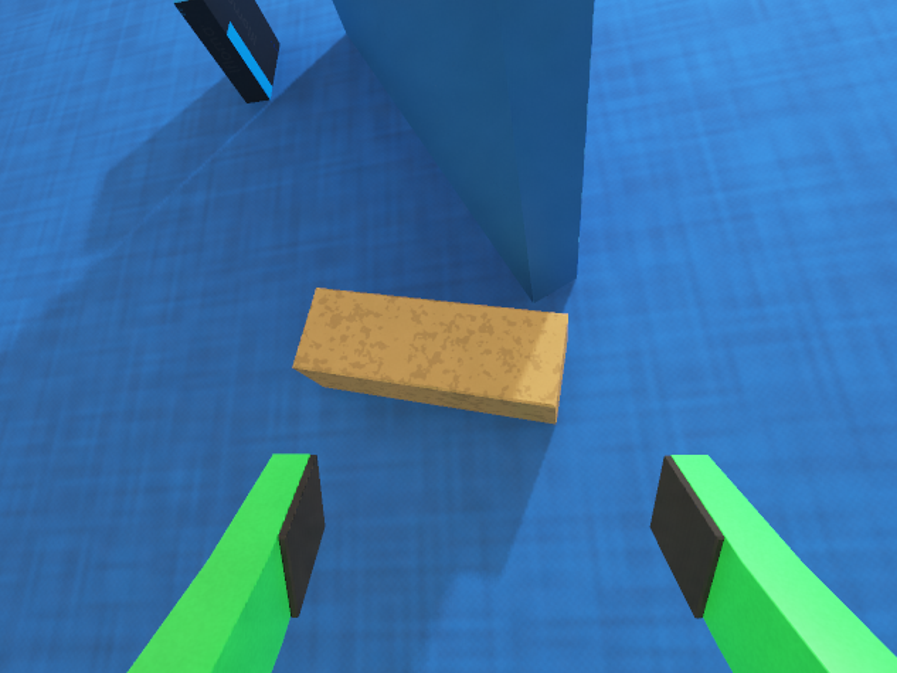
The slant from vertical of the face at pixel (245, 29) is 0°.
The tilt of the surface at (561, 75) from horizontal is 90°.
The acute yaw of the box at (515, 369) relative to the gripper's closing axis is 12°.
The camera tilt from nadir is 23°.
